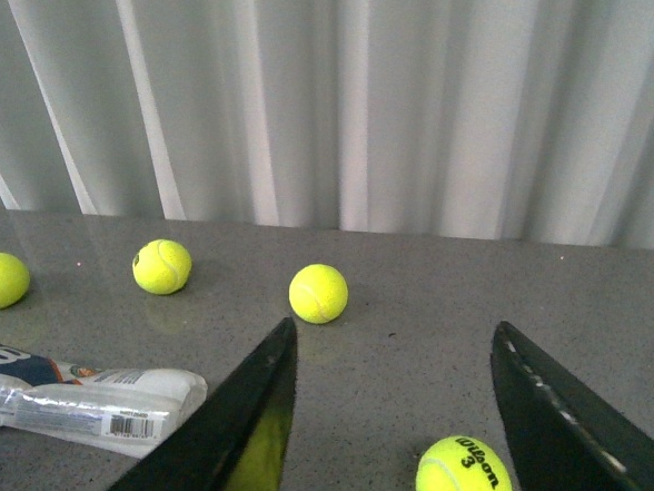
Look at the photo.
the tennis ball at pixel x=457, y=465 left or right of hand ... right
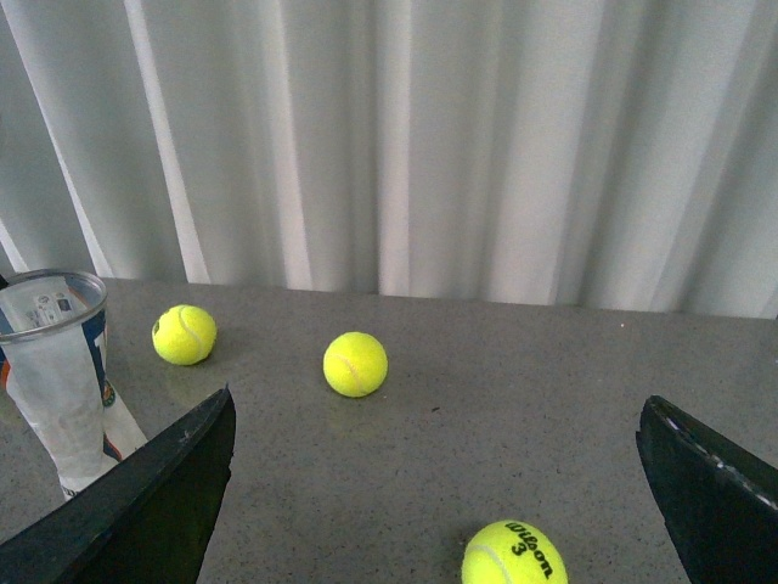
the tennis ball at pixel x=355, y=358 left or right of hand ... left
